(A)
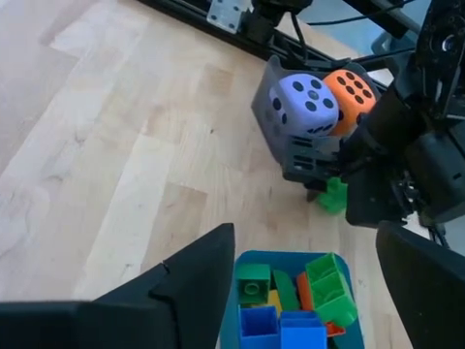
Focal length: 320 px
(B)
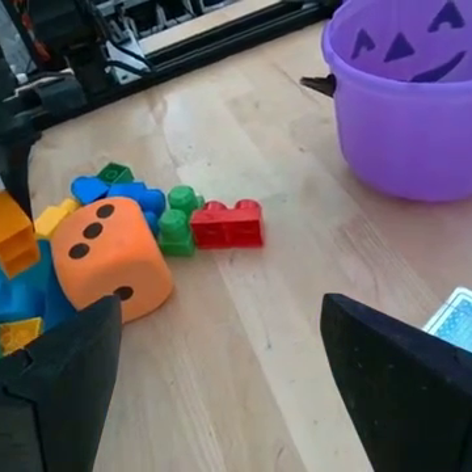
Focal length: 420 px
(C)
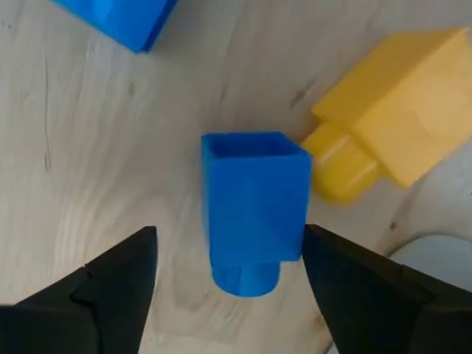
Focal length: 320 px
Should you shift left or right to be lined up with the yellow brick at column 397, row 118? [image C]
right
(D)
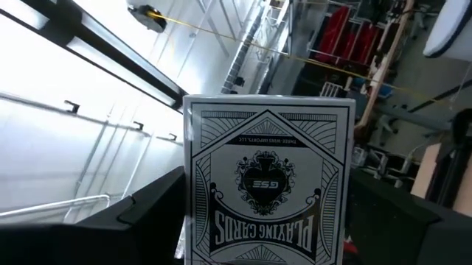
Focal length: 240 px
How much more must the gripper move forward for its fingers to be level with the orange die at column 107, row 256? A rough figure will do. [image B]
about 198 millimeters
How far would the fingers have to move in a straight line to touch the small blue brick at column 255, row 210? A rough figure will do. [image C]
about 21 millimeters
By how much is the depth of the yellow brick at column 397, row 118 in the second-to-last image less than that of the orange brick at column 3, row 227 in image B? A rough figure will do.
209 millimeters
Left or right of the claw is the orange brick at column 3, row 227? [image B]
left
